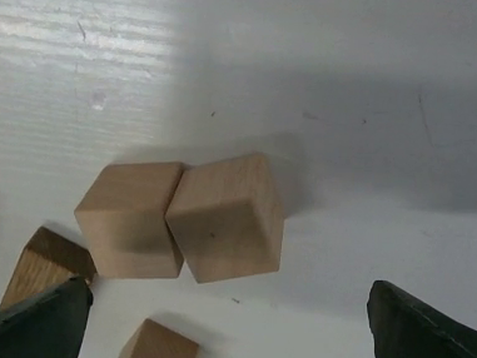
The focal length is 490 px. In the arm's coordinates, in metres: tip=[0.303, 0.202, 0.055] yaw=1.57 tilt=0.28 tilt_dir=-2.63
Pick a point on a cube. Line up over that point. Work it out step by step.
Cube: pixel (224, 213)
Where the gripper would land: (234, 261)
Gap right in the picture: about -0.003 m
Gap up in the picture: about 0.018 m
Picture right, in the arm's axes = (cos(yaw), sin(yaw)) = (cos(1.57), sin(1.57)) = (0.001, 1.000)
Picture up, in the arm's axes = (-sin(yaw), cos(yaw)) = (-1.000, 0.001)
Move = gap right * picture right + gap up * picture up = -0.003 * (0.001, 1.000) + 0.018 * (-1.000, 0.001) = (-0.018, -0.003) m
New position = tip + move = (0.303, 0.202) + (-0.018, -0.003) = (0.285, 0.199) m
Length of the move = sqrt((-0.018)^2 + (-0.003)^2) = 0.018 m
Already lined up (within 0.02 m)? 0.018 < 0.02, so yes
